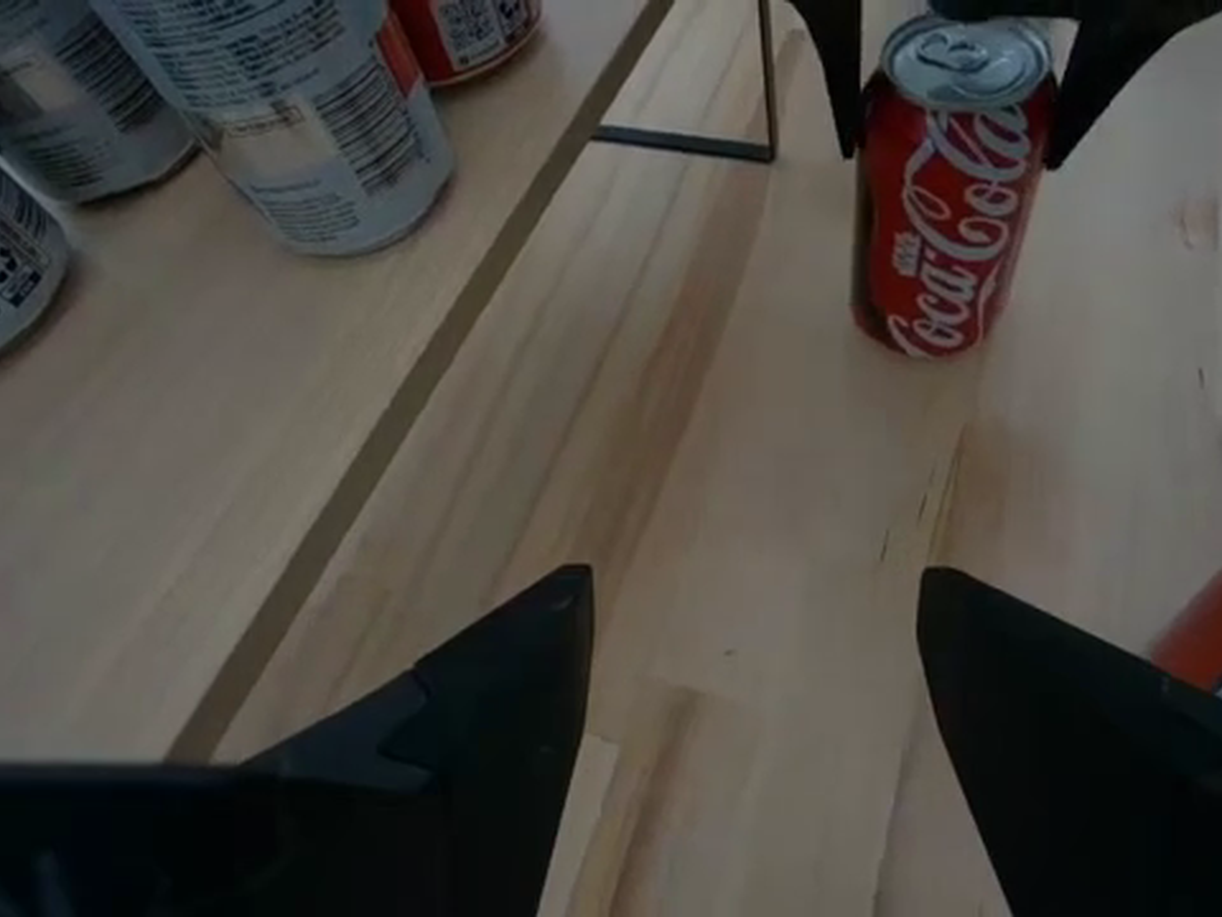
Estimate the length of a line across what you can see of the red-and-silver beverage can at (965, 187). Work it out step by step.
True size ≈ 5.8 cm
Edges: (864, 179), (1032, 193)
Size in pixels = √((1032 - 864)² + (193 - 179)²) = 169 px
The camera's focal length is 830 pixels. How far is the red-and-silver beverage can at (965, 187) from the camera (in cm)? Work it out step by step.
Depth = focal length × true size / size in pixels = 830 × 5.8 / 169 = 28.5 cm
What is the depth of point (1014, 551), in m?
0.306
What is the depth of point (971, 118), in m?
0.259
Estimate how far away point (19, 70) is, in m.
0.205
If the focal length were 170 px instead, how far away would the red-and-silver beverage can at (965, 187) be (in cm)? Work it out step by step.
Depth = focal length × true size / size in pixels = 170 × 5.8 / 169 = 5.8 cm
